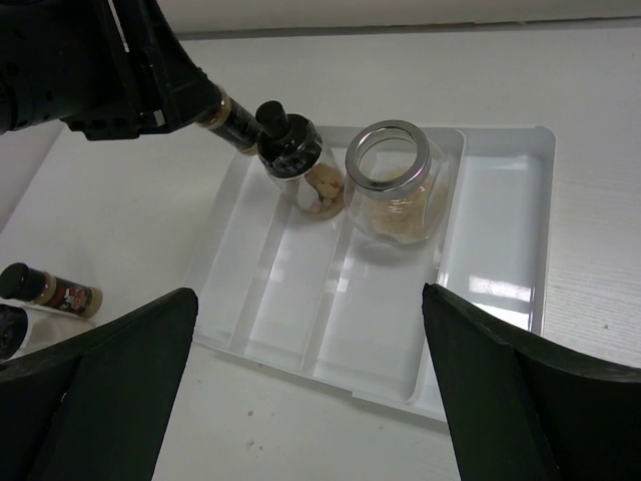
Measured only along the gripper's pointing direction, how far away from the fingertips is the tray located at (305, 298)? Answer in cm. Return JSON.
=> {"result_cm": 13.9}
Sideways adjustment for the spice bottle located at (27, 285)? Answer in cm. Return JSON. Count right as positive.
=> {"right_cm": -30.8}
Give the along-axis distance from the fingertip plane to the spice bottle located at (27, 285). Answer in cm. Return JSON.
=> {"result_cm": 15.4}
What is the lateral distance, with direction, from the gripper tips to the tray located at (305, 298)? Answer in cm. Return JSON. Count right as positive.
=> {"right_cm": -1.1}
